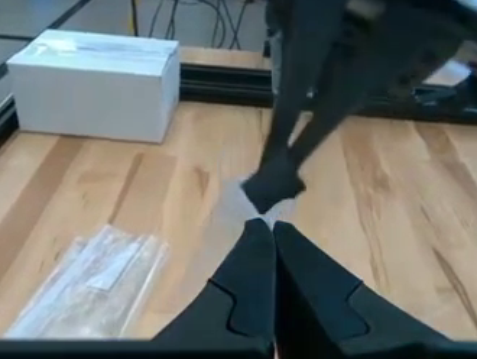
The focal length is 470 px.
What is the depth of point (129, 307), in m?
0.327
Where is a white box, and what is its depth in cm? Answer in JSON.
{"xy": [96, 80], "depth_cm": 46.7}
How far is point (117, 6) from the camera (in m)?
3.352
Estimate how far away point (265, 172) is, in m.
0.173
